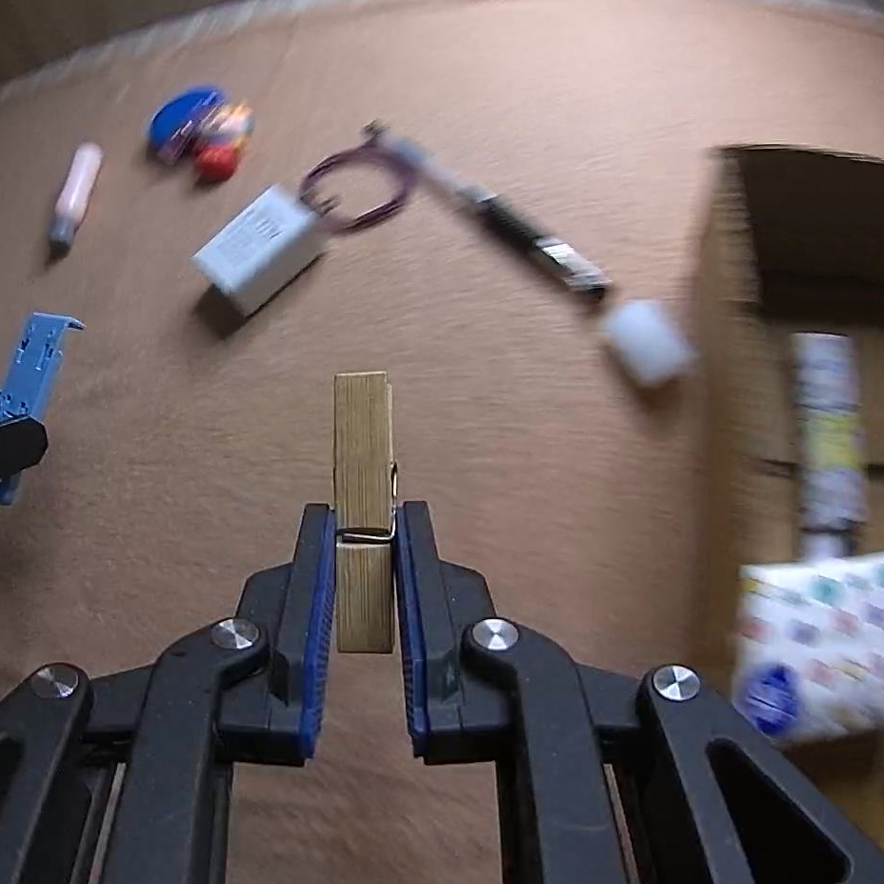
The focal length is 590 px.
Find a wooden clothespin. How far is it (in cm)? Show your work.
Position in the image: (362, 462)
Opposite edges: (364, 371), (364, 653)
Size in the image = 653 - 371 = 282 px
Physical size: about 6.3 cm
Distance from the camera = focal length * physical size / size in the image = 590 * 6.3 / 282 = 13.2 cm
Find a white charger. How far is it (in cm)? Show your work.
Position in the image: (262, 262)
Opposite edges: (216, 291), (309, 207)
Size in the image = sqrt((309 - 216)^2 + (291 - 207)^2) = 125 px
Physical size: about 5.2 cm
Distance from the camera = focal length * physical size / size in the image = 590 * 5.2 / 125 = 24.5 cm
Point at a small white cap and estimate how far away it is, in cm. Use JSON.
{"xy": [648, 343], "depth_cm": 18.9}
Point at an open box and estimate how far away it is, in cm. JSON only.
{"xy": [867, 414], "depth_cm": 15.6}
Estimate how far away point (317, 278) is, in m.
0.252
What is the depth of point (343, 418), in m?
0.130
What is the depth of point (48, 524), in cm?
23.7
